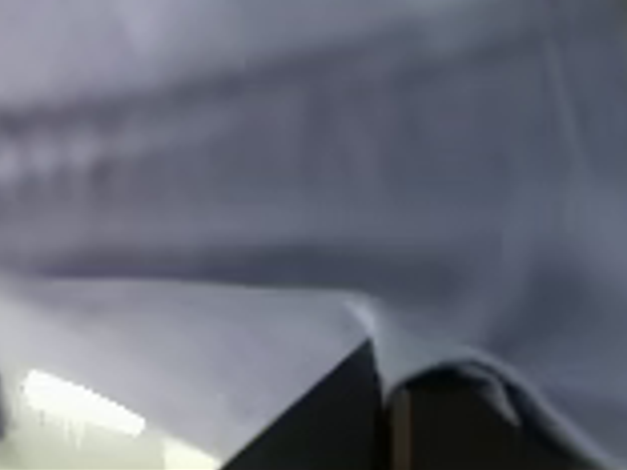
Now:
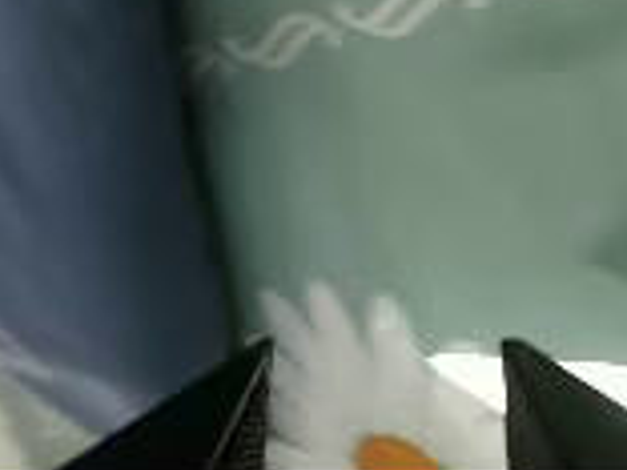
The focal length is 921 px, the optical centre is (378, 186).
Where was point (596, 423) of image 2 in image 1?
on the gripper
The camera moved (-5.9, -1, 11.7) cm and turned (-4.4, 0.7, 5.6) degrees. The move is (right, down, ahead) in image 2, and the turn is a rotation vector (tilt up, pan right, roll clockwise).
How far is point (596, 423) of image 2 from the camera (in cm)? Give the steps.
Match in image 1: it moves with the camera, so can't triangulate
Estimated depth: about 15.0 cm
